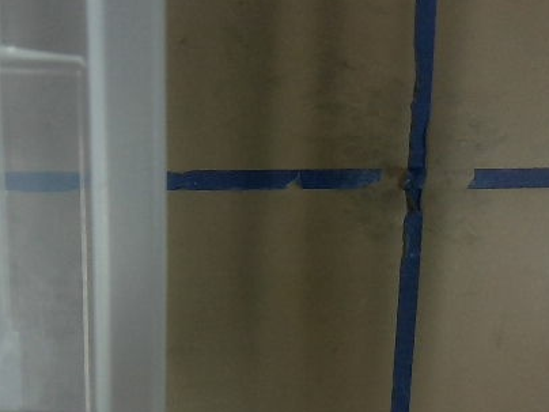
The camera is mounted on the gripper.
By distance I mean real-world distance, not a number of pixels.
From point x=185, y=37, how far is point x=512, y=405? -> 26.3 centimetres
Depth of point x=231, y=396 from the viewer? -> 33.7 centimetres
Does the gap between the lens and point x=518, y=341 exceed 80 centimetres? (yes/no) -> no
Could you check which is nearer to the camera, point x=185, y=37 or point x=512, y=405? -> point x=185, y=37
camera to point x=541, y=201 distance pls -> 32.7 centimetres
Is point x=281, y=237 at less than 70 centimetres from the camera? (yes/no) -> yes
